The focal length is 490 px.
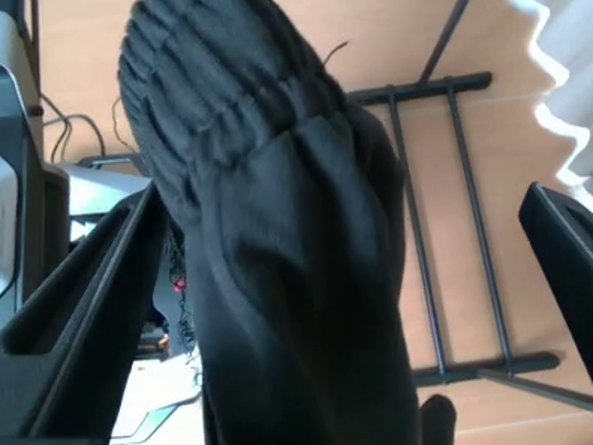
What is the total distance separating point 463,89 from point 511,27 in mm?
247

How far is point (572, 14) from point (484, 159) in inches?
16.42

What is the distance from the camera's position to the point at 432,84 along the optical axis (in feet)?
4.31

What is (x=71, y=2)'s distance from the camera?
4.204 ft

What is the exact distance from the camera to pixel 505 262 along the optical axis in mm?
1225

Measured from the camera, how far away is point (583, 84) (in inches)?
45.99

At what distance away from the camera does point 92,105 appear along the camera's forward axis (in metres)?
1.24

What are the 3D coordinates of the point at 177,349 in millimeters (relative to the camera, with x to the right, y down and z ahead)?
(-241, 259, 987)

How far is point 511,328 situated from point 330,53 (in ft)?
2.89

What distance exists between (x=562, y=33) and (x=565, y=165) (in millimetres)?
349

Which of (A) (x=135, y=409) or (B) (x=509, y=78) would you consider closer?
(A) (x=135, y=409)

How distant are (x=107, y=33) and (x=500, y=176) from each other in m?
1.11

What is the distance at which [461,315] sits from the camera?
3.939 feet

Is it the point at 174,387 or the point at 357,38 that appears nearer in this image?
the point at 174,387

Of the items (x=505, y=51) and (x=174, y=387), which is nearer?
(x=174, y=387)

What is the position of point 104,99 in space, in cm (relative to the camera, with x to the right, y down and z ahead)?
(-49.1, -31.5, 124.1)

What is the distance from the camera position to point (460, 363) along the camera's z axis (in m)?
1.17

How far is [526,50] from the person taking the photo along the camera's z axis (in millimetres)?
1345

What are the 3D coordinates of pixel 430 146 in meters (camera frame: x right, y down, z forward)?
(0.364, -0.208, 1.295)

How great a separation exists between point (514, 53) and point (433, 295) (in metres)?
0.73

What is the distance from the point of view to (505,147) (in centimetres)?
129.1
